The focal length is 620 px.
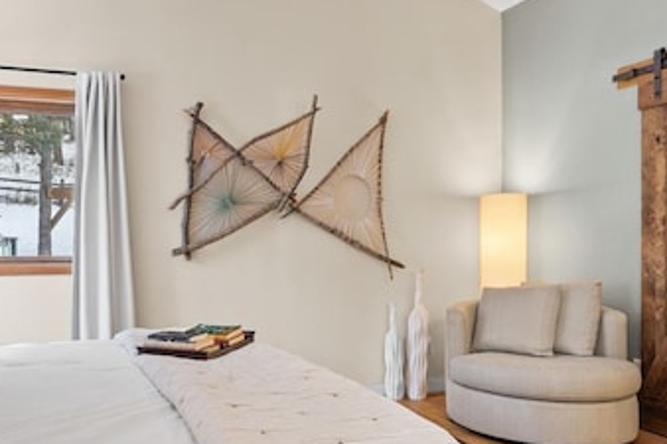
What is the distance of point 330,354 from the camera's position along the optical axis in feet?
13.4

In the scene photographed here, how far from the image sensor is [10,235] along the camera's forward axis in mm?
3343

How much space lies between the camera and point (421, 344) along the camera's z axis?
4.19m

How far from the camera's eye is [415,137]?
14.6 feet

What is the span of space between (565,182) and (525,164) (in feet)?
1.14

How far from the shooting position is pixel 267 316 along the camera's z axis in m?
3.90

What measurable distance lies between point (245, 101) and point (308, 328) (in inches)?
59.5

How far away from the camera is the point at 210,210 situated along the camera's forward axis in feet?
12.3

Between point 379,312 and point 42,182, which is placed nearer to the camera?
point 42,182

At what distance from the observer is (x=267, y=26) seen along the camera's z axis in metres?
3.99

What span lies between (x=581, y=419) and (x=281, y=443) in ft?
7.90

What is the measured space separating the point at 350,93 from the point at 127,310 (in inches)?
80.3

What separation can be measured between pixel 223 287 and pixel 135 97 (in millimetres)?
1269

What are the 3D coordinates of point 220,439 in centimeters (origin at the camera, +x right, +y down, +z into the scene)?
(-23, 44, 122)

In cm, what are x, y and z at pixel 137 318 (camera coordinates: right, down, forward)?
(-116, 57, 350)

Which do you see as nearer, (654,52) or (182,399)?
(182,399)

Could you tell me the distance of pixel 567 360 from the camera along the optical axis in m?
3.42

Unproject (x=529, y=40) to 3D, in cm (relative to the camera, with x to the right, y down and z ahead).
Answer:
(128, -122, 457)

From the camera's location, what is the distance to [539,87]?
4.48 meters

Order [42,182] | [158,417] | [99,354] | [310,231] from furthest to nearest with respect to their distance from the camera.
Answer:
[310,231] > [42,182] > [99,354] > [158,417]

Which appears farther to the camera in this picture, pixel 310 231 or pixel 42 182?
pixel 310 231

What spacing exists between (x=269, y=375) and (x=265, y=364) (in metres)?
0.16

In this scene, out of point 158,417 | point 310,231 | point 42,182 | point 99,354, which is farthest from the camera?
point 310,231
